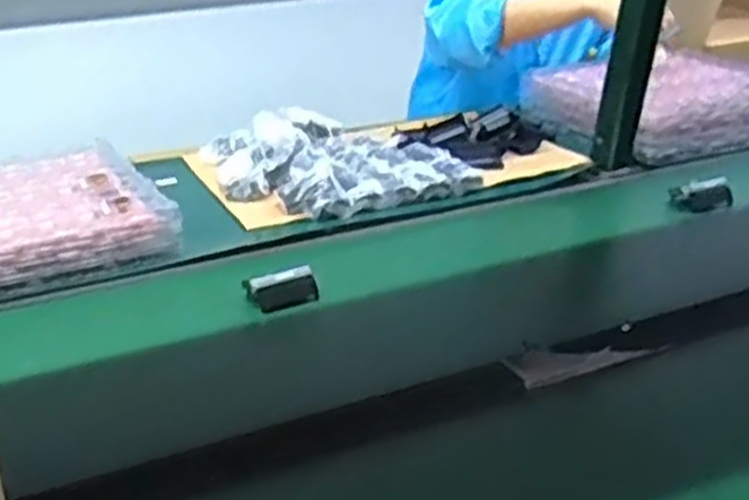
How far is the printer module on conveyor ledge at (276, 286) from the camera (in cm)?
91.0
